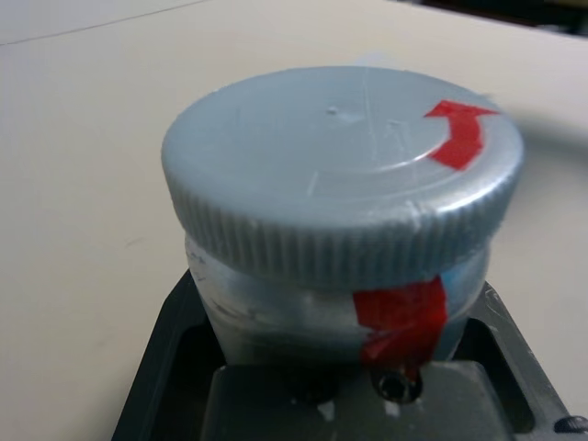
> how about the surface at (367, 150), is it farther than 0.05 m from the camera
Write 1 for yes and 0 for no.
1
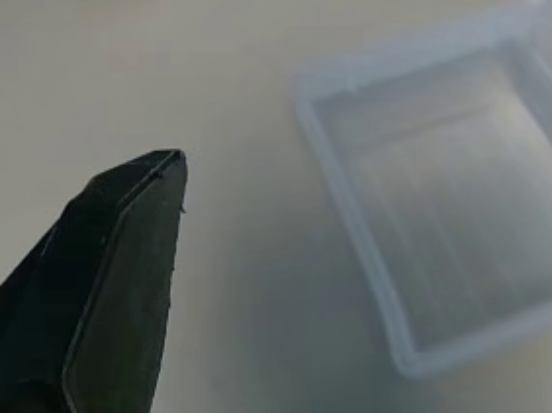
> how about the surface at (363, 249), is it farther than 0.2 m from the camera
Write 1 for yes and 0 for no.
1
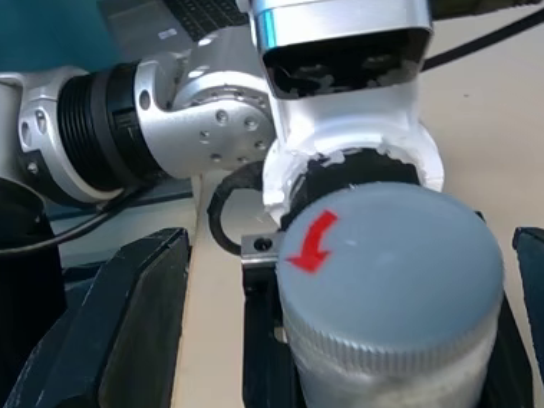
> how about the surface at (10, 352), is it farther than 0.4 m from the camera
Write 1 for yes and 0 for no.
1
